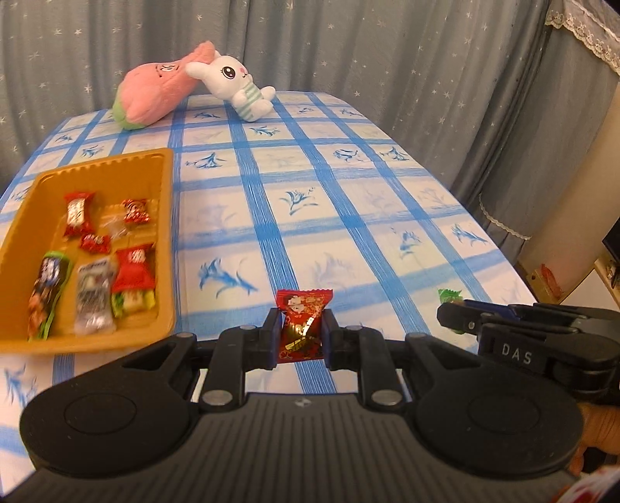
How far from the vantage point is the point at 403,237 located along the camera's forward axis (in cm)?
37.3

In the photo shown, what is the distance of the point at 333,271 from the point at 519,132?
1.23 meters

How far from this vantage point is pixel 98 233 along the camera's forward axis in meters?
0.30

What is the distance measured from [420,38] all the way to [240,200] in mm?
951

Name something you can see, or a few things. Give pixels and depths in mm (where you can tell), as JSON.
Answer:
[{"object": "white bunny plush", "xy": [236, 87], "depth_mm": 490}, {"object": "pink plush", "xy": [155, 93], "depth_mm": 441}, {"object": "green wrapper", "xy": [450, 296]}, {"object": "orange tray", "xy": [167, 194], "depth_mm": 276}, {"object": "red candy", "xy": [303, 324], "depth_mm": 140}]

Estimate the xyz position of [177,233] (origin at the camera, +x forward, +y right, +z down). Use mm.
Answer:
(326, -151, -14)

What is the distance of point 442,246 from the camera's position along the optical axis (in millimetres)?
372

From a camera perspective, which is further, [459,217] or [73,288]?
[459,217]

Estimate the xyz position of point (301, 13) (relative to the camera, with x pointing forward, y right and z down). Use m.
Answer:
(0.624, -0.003, -0.655)

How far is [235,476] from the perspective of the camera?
0.04 meters

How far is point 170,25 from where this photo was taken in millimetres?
582

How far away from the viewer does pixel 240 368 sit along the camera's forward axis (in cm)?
7.3

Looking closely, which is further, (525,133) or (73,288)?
(525,133)

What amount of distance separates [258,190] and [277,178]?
4.1 centimetres

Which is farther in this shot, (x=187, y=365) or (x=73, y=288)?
(x=73, y=288)

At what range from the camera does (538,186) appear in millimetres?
931

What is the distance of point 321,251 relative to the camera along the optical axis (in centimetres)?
33.7

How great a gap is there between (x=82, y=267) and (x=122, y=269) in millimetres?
57
